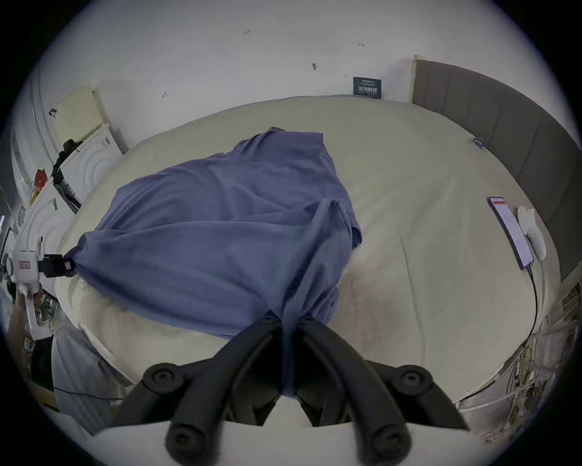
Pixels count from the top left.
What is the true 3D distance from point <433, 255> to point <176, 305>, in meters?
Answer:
0.295 m
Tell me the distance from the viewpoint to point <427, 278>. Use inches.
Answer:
5.7 in
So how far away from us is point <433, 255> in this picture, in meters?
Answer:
0.157 m
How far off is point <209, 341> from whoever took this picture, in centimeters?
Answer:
13.6 cm
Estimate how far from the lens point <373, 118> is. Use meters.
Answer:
0.418 m
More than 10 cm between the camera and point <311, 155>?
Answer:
yes
